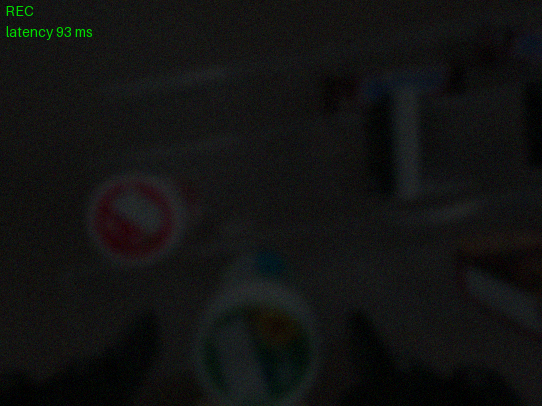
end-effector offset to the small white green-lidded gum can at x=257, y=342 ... Right 0.1 inches; down 0.0 inches; back 0.9 inches.
